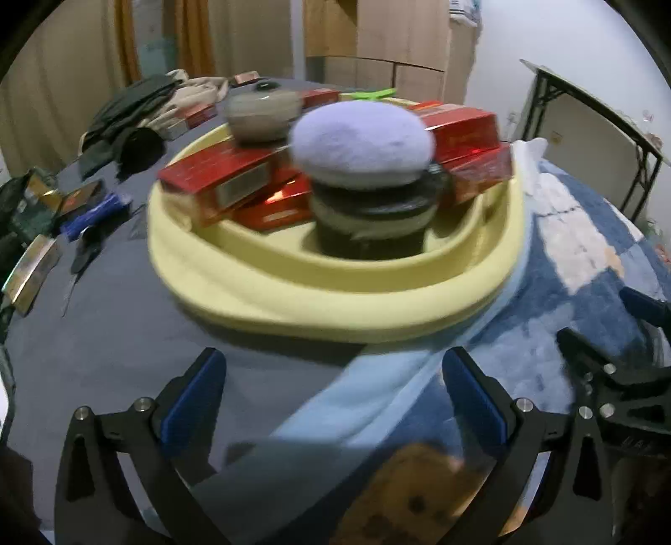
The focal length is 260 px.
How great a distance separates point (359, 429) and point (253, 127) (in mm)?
155

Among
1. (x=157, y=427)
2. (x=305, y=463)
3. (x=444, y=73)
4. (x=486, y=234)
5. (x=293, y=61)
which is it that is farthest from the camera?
(x=293, y=61)

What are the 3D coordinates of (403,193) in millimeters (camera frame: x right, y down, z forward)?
(29, -34, 98)

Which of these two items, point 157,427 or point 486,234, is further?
point 486,234

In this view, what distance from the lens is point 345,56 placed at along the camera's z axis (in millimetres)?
1402

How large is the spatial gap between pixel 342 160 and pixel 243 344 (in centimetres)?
9.0

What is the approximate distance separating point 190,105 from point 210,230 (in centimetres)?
35.1

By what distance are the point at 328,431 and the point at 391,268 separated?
6.6cm

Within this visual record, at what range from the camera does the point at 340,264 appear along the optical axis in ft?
0.32

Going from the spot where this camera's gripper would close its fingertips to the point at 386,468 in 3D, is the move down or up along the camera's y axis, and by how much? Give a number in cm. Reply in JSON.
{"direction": "down", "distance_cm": 4.0}

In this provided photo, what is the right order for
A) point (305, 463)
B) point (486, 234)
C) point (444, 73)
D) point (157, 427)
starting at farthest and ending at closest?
point (444, 73), point (486, 234), point (305, 463), point (157, 427)

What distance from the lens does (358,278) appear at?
9.9 cm

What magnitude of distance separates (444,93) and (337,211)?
1.70m

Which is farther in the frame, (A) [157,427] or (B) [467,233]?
(B) [467,233]

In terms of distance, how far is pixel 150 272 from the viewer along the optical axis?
0.462 ft

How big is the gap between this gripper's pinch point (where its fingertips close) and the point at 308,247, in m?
0.05

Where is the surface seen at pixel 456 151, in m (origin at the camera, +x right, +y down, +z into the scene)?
(0.068, -0.068, 0.118)

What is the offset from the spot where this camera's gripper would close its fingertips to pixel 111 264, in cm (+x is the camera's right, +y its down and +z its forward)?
(-16.9, -4.4, 1.4)

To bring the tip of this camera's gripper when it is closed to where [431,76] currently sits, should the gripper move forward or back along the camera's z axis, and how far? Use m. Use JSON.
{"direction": "forward", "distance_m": 1.008}

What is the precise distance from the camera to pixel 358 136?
83 mm

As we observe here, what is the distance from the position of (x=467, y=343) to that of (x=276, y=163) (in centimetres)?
13.5

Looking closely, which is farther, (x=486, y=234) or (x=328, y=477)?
(x=486, y=234)

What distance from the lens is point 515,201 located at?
0.384ft

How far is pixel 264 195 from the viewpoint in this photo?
0.449 feet

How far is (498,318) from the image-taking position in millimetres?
112

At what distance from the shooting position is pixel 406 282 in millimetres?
102

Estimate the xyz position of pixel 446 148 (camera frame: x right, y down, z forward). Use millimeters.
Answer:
(61, -69, 117)
